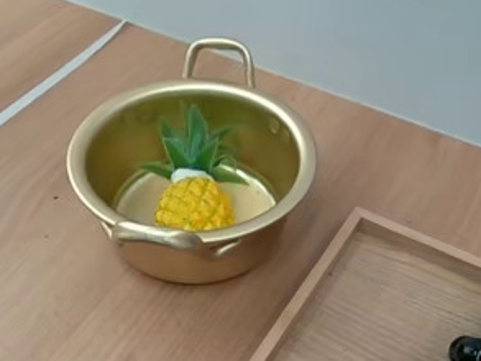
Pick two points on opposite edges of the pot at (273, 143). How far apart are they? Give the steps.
True size ≈ 15.9 cm
Edge pixels: (139, 87), (262, 260)
Size in pixels = √((262 − 139)² + (260 − 87)²) = 212 px
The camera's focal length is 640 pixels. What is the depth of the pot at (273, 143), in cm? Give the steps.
Distance from the camera = focal length × true size / size in pixels = 640 × 15.9 / 212 = 48.0 cm
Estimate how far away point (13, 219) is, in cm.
47.7
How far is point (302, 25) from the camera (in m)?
0.56
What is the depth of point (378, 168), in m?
0.53
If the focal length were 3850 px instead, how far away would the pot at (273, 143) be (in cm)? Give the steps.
Distance from the camera = focal length × true size / size in pixels = 3850 × 15.9 / 212 = 288.8 cm
